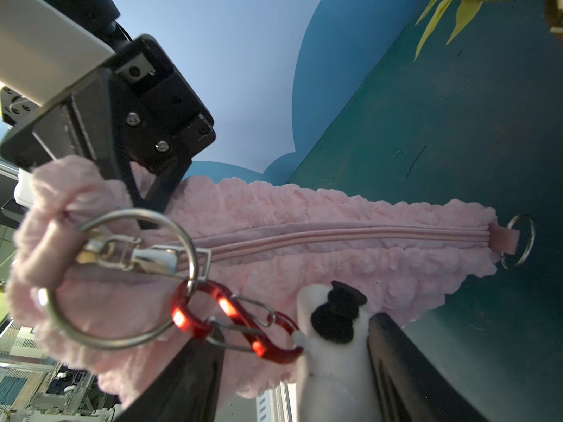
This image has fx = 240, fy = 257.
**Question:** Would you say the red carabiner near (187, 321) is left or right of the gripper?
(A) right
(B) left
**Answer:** B

